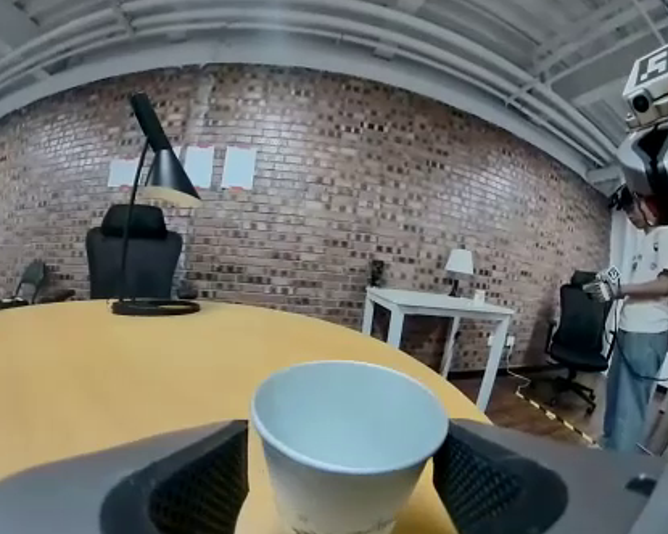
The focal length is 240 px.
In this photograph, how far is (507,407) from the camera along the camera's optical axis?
1.37 meters

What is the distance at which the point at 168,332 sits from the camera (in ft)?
1.19

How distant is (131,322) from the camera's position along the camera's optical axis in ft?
1.24

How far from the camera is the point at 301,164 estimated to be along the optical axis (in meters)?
1.61

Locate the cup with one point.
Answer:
(350, 451)

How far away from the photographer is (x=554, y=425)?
1.08m

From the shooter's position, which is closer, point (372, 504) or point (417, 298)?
point (372, 504)

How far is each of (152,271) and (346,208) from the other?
1.23m

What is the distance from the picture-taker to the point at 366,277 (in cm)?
169.9

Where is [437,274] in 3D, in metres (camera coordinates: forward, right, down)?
(1.790, 0.792, 0.041)

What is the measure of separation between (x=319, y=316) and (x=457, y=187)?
4.821ft

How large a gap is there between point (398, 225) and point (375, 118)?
0.82 meters

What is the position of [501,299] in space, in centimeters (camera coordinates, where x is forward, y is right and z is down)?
(191.4, 151.1, 25.5)

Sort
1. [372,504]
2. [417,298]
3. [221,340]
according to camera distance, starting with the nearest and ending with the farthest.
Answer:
[372,504]
[221,340]
[417,298]

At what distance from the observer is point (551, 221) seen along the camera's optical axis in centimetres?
200.9

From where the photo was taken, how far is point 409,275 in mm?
1751

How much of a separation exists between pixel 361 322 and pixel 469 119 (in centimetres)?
193.6

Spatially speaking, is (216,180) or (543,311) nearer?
(216,180)
